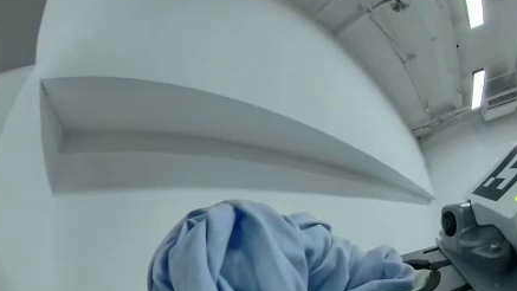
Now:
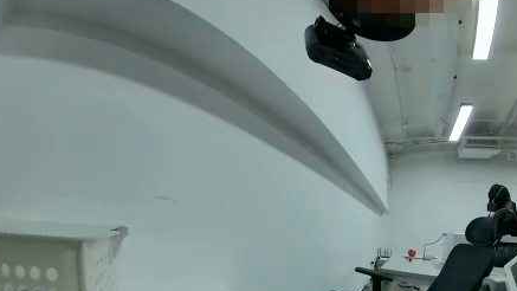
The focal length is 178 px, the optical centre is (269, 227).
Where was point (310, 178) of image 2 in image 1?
[372, 206]
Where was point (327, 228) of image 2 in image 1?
[393, 245]
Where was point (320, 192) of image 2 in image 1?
[381, 214]
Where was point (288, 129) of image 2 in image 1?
[347, 172]
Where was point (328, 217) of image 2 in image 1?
[392, 233]
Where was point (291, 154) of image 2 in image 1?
[355, 193]
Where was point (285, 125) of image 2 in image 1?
[345, 170]
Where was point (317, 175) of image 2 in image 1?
[376, 200]
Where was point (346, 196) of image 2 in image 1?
[399, 205]
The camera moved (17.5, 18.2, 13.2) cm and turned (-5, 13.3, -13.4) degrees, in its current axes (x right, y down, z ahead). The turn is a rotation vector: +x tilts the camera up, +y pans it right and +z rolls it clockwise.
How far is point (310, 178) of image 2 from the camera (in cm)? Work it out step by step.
Match in image 1: (372, 206)
Lens distortion: too large to triangulate
Estimated depth ≈ 97.2 cm
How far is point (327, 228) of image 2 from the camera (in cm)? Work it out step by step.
Match in image 1: (393, 245)
Lens distortion: too large to triangulate
Estimated depth ≈ 118.4 cm
